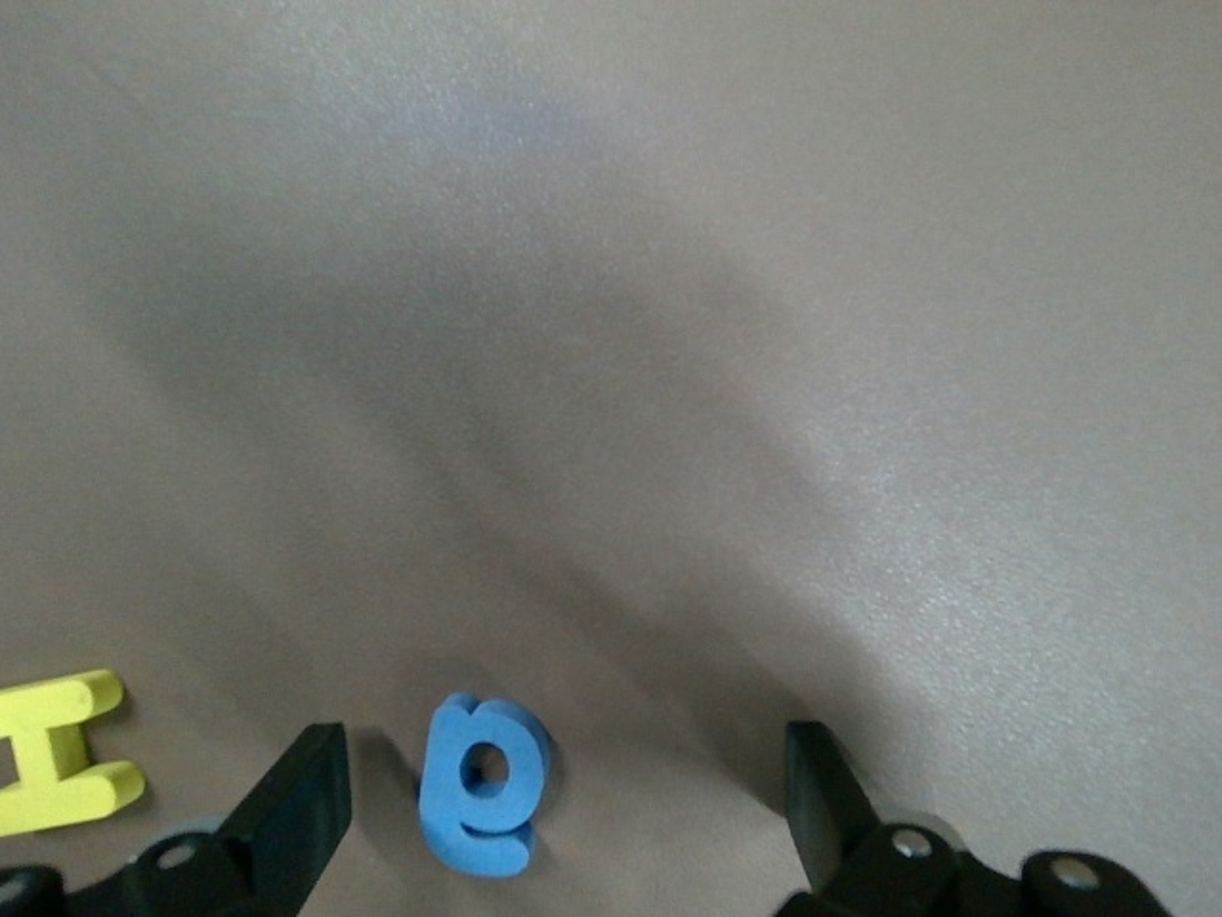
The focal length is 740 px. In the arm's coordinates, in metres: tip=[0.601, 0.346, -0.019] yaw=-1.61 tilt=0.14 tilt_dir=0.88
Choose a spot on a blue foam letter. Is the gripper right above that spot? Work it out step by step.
Blue foam letter: at (472, 816)
Going straight down, the gripper lands at: (566, 730)
Error right in the picture ≈ -0.015 m
Error up in the picture ≈ -0.009 m
Picture right, in the arm's axes = (cos(yaw), sin(yaw)) = (cos(-1.61), sin(-1.61)) = (-0.039, -0.999)
Picture up, in the arm's axes = (-sin(yaw), cos(yaw)) = (0.999, -0.039)
Move = error right * picture right + error up * picture up = -0.015 * (-0.039, -0.999) + (-0.009) * (0.999, -0.039) = (-0.008, 0.015) m
Goal = tip + move = (0.601, 0.346) + (-0.008, 0.015) = (0.593, 0.361) m
Distance to move = sqrt((-0.008)^2 + 0.015^2) = 0.017 m
Lined up (within 0.02 m)? 0.017 < 0.02, so yes
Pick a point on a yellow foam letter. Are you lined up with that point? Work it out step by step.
Yellow foam letter: at (58, 791)
Going straight down, the gripper lands at: (566, 730)
Error right in the picture ≈ -0.101 m
Error up in the picture ≈ -0.006 m
Picture right, in the arm's axes = (cos(yaw), sin(yaw)) = (cos(-1.61), sin(-1.61)) = (-0.039, -0.999)
Picture up, in the arm's axes = (-sin(yaw), cos(yaw)) = (0.999, -0.039)
Move = error right * picture right + error up * picture up = -0.101 * (-0.039, -0.999) + (-0.006) * (0.999, -0.039) = (-0.002, 0.101) m
Goal = tip + move = (0.601, 0.346) + (-0.002, 0.101) = (0.599, 0.447) m
Distance to move = sqrt((-0.002)^2 + 0.101^2) = 0.101 m
Lined up (within 0.02 m)? 0.101 >= 0.02, so no
